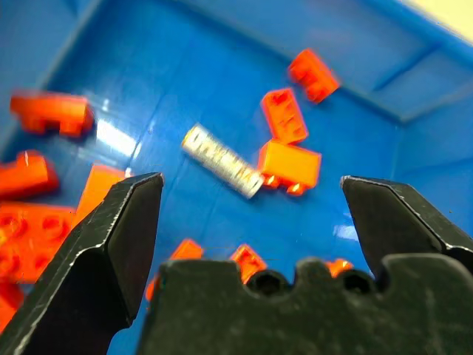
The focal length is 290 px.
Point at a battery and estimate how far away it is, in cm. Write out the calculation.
Location: (221, 160)
Endpoints: (186, 133), (258, 190)
Size in pixels = sqrt((258 - 186)^2 + (190 - 133)^2) = 92 px
Real size ≈ 5.0 cm
Distance from the camera = focal length * real size / size in pixels = 290 * 5.0 / 92 = 15.8 cm
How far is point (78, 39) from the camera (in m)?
0.162
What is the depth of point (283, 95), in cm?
17.9
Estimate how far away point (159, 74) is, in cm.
17.3
